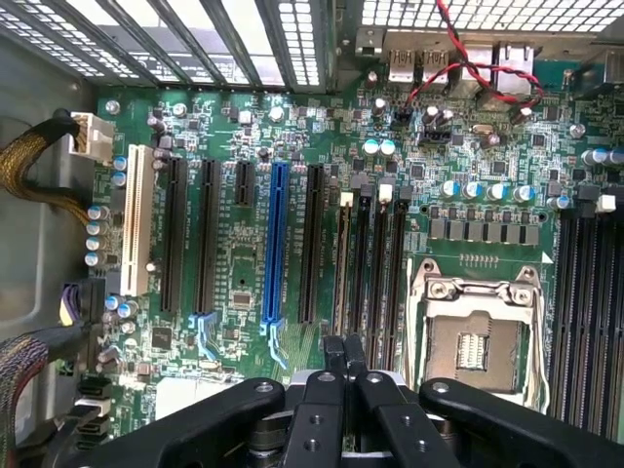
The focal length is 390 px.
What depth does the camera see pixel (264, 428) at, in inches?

4 in

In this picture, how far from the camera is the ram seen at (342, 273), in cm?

22 cm

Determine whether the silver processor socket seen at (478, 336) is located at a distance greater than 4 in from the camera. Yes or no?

yes

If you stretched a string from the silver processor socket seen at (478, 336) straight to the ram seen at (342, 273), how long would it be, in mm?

84 mm

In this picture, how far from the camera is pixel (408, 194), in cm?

20 cm

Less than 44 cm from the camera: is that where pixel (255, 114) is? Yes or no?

yes

